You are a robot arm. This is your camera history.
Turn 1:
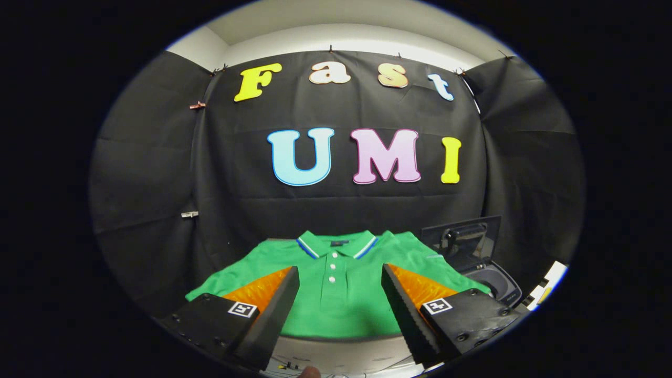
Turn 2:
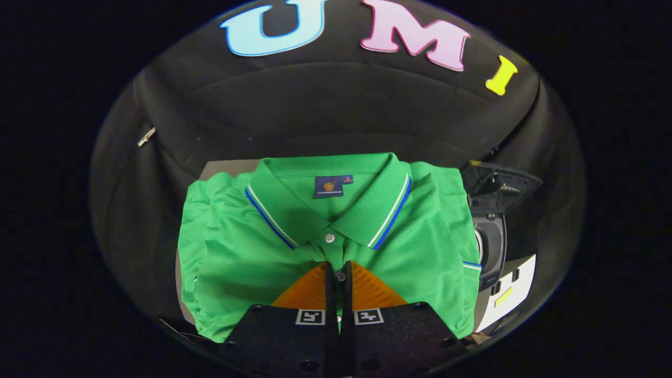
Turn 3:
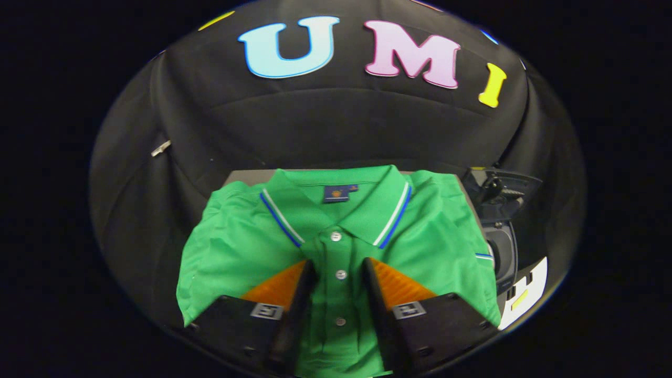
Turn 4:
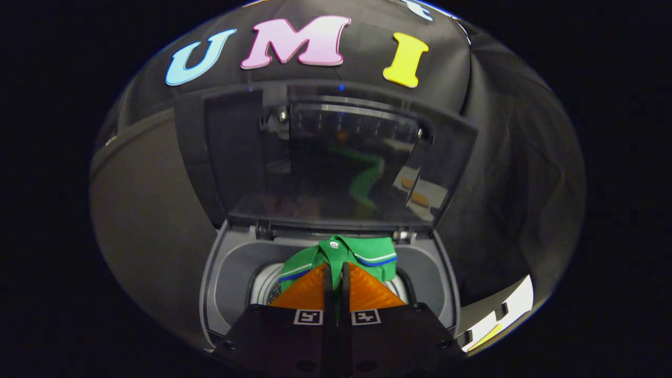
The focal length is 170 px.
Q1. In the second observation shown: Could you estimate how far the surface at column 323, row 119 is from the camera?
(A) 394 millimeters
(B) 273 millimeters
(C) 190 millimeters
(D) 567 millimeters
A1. D

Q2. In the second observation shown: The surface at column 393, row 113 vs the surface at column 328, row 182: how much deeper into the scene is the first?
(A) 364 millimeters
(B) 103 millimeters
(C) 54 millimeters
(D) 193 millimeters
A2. A

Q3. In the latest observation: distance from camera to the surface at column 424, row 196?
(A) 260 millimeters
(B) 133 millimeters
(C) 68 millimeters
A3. A

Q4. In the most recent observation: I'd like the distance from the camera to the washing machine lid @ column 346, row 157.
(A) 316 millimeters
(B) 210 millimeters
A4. B

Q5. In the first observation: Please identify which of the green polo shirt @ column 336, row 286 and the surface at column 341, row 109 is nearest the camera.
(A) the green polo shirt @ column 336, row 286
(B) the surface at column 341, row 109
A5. A

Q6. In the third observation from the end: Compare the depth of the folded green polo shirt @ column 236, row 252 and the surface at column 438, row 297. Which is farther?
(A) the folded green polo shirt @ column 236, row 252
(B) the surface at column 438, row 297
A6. A

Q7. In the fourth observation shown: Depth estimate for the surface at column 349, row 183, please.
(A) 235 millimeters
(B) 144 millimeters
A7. A

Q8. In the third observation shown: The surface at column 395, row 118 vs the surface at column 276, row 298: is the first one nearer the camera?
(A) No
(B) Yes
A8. A

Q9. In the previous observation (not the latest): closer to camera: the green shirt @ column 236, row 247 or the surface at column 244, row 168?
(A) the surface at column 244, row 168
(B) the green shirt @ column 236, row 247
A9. B

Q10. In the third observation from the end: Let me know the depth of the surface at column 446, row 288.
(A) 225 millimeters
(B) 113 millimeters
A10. B

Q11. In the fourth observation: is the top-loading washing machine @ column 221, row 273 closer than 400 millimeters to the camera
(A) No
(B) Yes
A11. B

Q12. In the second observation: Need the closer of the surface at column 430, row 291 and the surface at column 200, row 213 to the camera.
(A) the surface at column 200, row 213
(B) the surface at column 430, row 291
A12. B

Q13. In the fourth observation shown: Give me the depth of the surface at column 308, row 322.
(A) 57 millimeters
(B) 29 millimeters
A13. A

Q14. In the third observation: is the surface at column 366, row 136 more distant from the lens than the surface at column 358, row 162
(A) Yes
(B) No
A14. B

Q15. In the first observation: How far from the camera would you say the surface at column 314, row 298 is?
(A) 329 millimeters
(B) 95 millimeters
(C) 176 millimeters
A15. C

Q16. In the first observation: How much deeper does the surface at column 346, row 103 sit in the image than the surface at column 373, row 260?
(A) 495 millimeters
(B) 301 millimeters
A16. A

